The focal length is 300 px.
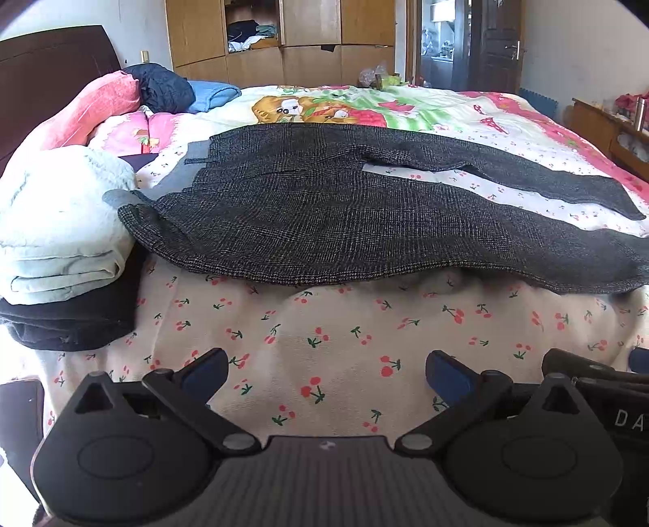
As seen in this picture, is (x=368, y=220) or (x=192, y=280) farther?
(x=368, y=220)

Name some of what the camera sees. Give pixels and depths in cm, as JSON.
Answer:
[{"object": "wardrobe", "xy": [283, 41], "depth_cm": 160.9}]

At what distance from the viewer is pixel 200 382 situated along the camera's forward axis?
0.337 ft

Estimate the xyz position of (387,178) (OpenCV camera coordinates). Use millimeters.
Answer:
(67, -115, 323)

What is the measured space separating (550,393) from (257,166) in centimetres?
38.0

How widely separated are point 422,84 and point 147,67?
3.848 metres

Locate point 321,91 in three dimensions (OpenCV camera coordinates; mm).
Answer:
(-23, -681, 929)

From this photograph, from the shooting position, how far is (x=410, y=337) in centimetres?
18.0

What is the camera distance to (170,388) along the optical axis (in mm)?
77

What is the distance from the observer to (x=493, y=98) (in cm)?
100.3

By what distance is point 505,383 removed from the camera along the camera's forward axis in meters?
0.077

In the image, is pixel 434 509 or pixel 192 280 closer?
pixel 434 509

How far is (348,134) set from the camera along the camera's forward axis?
418mm

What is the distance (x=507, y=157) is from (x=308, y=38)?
6.345 ft

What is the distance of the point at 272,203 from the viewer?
12.12 inches

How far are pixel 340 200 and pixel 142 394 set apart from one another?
0.266 m

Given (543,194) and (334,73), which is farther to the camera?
(334,73)

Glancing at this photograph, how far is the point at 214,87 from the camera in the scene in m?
0.782
